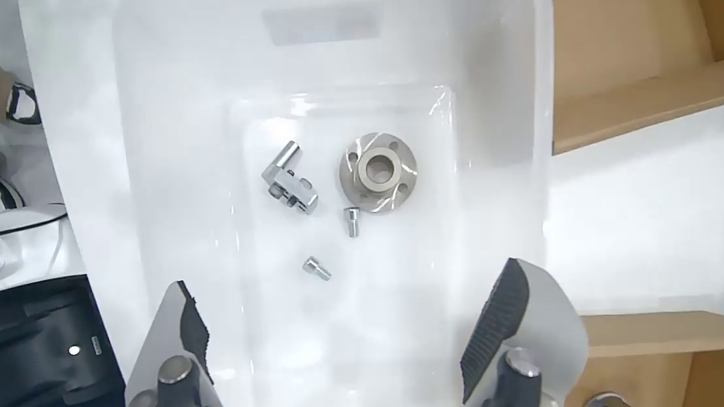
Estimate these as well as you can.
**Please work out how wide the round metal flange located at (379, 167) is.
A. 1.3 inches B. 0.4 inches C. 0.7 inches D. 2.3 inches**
D.

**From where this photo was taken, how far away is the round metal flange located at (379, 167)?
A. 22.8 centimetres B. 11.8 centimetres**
A.

